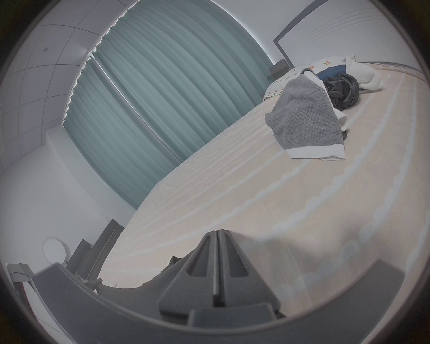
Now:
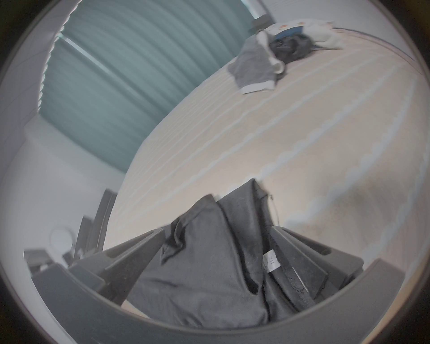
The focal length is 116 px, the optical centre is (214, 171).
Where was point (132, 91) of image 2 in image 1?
[154, 131]
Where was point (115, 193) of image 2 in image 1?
[121, 226]
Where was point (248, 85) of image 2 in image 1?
[303, 147]
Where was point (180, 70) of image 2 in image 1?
[201, 116]
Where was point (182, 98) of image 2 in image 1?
[202, 145]
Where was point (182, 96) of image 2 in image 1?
[202, 142]
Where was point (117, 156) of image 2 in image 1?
[129, 191]
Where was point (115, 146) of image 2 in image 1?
[129, 181]
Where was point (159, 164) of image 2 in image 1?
[166, 237]
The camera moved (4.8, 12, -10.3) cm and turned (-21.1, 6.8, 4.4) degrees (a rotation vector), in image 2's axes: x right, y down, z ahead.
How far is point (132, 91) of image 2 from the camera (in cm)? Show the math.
Match in image 1: (154, 131)
Lens distortion: too large to triangulate
Estimated depth ~ 111.2 cm
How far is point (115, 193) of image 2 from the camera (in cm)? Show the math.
Match in image 1: (121, 226)
Lens distortion: too large to triangulate
Estimated depth ~ 185.5 cm
